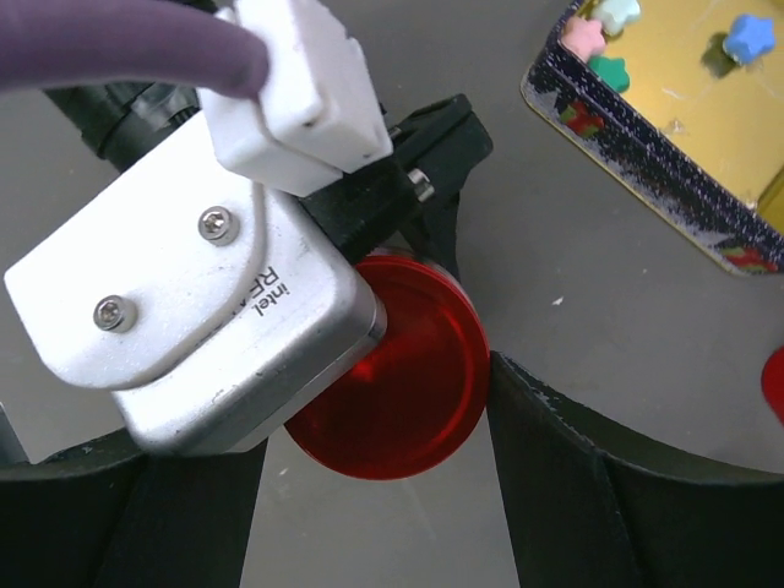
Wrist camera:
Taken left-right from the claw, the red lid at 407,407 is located 0.8 cm to the right.
